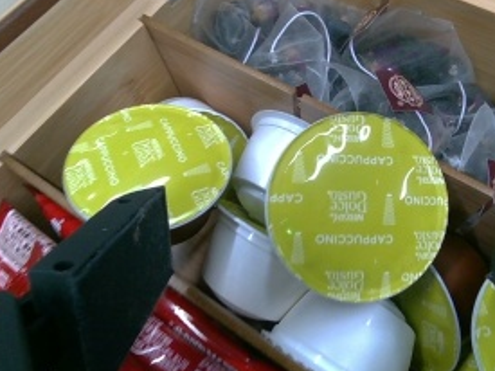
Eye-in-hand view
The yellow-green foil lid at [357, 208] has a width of 0.05 m.
